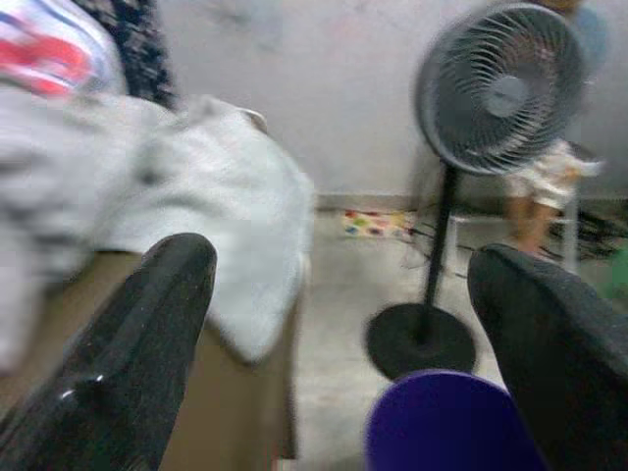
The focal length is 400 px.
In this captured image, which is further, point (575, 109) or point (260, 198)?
point (575, 109)

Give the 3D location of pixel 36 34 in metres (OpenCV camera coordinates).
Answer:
(-0.203, -0.146, 0.288)

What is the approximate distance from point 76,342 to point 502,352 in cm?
8.2

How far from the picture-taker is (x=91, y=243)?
178mm

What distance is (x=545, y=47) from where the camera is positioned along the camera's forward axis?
592mm

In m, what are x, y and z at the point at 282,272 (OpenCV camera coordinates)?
(-0.025, 0.027, 0.288)

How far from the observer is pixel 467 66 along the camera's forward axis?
1.963 ft

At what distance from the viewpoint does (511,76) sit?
1.960 ft

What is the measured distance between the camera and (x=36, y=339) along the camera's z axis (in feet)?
0.487

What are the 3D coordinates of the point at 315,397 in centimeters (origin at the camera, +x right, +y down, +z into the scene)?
(-0.3, 38.5, 93.8)

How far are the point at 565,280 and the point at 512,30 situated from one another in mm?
643

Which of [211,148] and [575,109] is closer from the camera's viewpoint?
[211,148]

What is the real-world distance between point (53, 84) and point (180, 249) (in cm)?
27.6

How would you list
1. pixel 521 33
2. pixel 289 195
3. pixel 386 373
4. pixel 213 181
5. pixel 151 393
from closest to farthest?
pixel 151 393 < pixel 213 181 < pixel 289 195 < pixel 521 33 < pixel 386 373

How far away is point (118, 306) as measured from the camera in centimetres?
6.5

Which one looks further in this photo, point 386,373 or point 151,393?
point 386,373

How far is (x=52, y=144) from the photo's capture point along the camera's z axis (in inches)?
6.44

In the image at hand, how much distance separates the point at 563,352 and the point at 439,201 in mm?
803

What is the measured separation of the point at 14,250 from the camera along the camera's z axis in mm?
139

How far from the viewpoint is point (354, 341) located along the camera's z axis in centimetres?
107.9

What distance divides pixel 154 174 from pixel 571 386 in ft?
0.738

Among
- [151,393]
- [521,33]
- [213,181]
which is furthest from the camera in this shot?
[521,33]

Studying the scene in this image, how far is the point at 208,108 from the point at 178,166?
0.316ft
